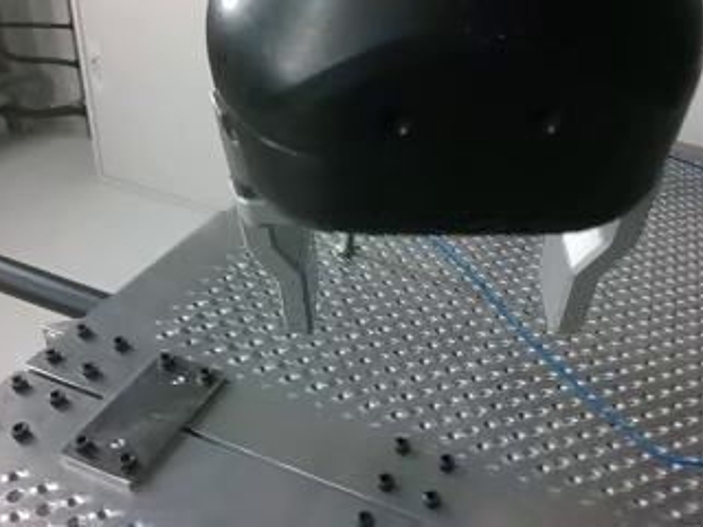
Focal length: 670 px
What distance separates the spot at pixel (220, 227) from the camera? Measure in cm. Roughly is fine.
around 62 cm
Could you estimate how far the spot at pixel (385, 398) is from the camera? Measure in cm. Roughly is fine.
around 46 cm
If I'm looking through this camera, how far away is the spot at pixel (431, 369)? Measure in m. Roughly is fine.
around 0.48 m
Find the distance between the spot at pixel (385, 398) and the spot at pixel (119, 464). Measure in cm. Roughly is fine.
around 17 cm
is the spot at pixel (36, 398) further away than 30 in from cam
no
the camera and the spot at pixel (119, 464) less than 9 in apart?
no
